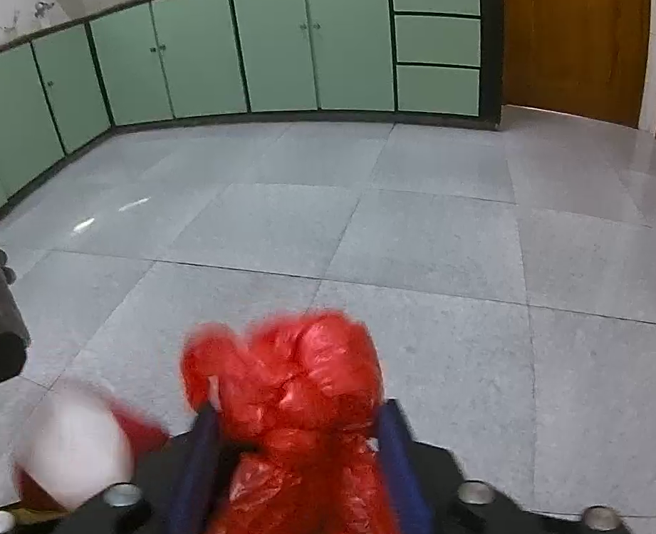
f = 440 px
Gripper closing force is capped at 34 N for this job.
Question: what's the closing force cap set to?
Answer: The closing force cap is 34 N.

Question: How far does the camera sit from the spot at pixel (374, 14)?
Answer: 1638 mm

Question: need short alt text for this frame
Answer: Wrist camera view of a gripper holding a crinkled red plastic bag above a grey tiled floor.

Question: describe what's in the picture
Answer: A crinkled red plastic bundle sits between dark gripper fingers over a grey tiled floor, with a blurry red and white object at lower left and green cabinets and a brown wooden door at the back.

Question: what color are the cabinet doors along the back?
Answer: The cabinet doors are light green.

